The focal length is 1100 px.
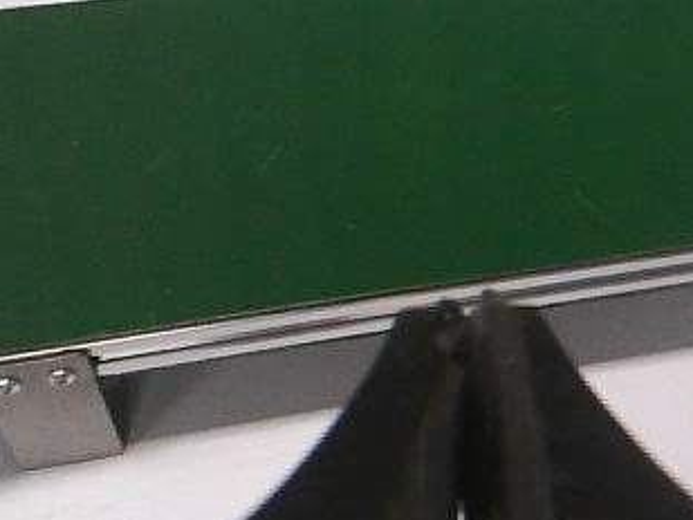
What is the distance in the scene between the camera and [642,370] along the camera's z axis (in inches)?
16.09

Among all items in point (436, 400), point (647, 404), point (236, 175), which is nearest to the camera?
point (436, 400)

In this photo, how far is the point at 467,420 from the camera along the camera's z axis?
10.5cm

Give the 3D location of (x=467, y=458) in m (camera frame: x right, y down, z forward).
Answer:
(0.011, 0.018, 0.103)

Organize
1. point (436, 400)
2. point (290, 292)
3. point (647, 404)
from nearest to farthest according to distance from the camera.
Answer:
point (436, 400)
point (290, 292)
point (647, 404)

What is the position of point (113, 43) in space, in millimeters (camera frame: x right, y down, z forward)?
(-86, -80, 411)

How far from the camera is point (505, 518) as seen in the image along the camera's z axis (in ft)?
0.272

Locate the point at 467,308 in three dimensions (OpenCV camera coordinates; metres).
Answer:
(0.038, 0.015, 0.345)

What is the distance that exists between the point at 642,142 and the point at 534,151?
39mm

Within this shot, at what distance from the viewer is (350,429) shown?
9.2 cm

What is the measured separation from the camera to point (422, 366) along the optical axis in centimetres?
10.2

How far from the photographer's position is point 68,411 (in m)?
0.367

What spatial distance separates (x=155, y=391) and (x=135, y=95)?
10.5 centimetres

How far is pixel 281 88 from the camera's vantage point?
397 millimetres

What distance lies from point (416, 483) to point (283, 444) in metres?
0.320

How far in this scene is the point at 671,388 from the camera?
404mm

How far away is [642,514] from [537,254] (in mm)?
281

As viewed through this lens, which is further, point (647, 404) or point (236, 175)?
point (647, 404)

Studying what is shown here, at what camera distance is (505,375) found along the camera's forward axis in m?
0.097

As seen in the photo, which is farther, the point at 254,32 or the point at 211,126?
the point at 254,32

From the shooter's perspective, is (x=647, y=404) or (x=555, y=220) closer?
(x=555, y=220)

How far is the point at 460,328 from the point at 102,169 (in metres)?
0.287

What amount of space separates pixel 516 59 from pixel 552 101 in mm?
24
